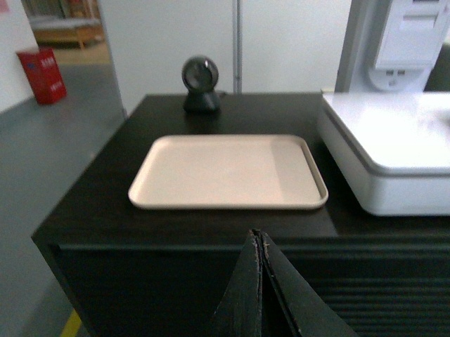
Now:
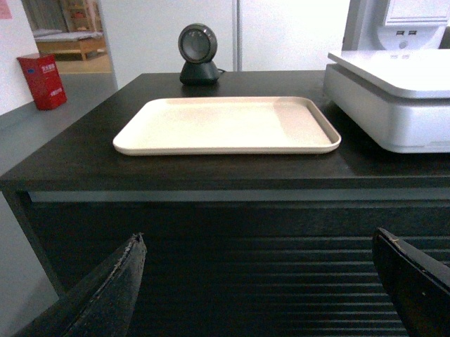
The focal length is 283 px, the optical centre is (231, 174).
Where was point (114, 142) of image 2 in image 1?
[129, 195]
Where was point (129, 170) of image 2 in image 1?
[144, 225]
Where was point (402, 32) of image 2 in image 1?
[391, 72]
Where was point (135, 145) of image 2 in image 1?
[147, 198]
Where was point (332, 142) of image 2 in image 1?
[320, 196]
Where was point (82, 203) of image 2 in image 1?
[104, 253]
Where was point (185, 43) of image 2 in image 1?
[188, 75]
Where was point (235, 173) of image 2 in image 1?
[236, 230]
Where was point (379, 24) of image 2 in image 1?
[370, 65]
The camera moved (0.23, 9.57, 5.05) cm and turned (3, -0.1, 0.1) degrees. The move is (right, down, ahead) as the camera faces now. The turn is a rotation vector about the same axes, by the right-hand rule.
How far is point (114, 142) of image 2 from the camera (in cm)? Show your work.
Same point in image 1: (129, 195)
Lens distortion: small
Corrected for the turn = (129, 195) rotated by (-3, 0.1, -0.1) degrees = (129, 210)
Disparity in y = 210 - 142 = 68 px
Pixels from centre = 210 - 174 = 36 px
Depth = (focal length × move down - pixels from centre × move ahead) / disparity = (283 × 9.57 - 36 × 5.05) / 68 = (2708.31 - 181.8) / 68 = 2526.51 / 68 = 37.2 cm
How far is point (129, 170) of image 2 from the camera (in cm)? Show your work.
Same point in image 1: (144, 225)
Lens distortion: small
Corrected for the turn = (144, 225) rotated by (-3, 0.1, -0.1) degrees = (144, 241)
Disparity in y = 241 - 170 = 71 px
Pixels from centre = 241 - 174 = 67 px
Depth = (focal length × move down - pixels from centre × move ahead) / disparity = (283 × 9.57 - 67 × 5.05) / 71 = (2708.31 - 338.35) / 71 = 2369.96 / 71 = 33.4 cm
